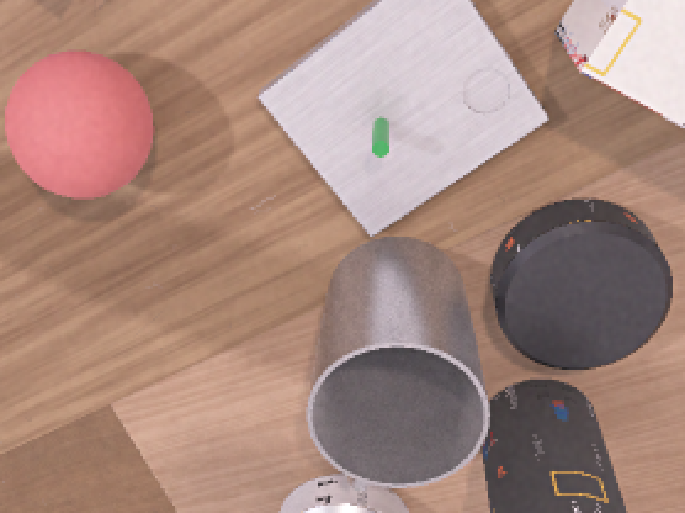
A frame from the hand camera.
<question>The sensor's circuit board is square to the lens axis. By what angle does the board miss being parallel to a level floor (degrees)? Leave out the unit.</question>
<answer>27</answer>
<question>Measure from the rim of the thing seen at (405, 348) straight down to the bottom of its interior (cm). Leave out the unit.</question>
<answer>10</answer>
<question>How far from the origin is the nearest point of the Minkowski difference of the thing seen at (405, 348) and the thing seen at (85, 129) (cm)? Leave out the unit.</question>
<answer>11</answer>
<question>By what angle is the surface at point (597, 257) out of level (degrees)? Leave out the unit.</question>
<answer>0</answer>
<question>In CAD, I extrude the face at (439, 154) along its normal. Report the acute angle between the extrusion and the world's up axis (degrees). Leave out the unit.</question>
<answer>0</answer>
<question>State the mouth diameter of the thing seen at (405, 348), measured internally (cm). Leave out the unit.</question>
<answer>8</answer>
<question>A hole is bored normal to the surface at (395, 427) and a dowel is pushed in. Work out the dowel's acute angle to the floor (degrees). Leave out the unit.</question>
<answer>1</answer>
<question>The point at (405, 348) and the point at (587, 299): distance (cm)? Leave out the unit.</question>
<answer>10</answer>
